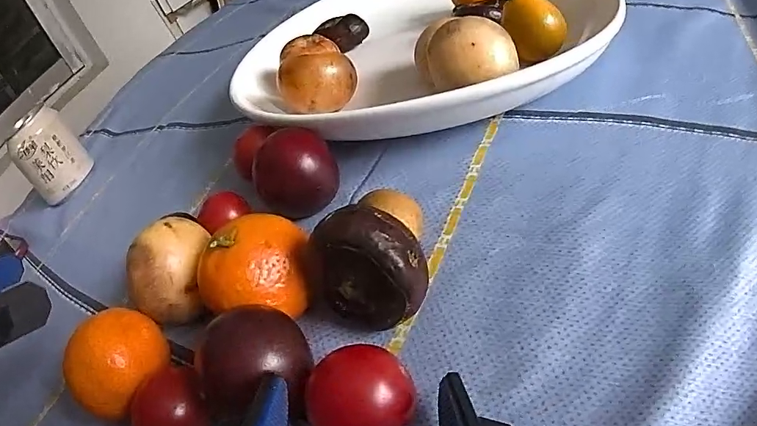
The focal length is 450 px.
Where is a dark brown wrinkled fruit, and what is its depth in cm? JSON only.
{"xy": [371, 265], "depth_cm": 13.5}
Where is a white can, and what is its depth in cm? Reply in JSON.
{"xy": [45, 149], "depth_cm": 32.8}
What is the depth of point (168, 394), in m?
0.137
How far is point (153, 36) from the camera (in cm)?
129.8
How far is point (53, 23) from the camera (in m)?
1.037
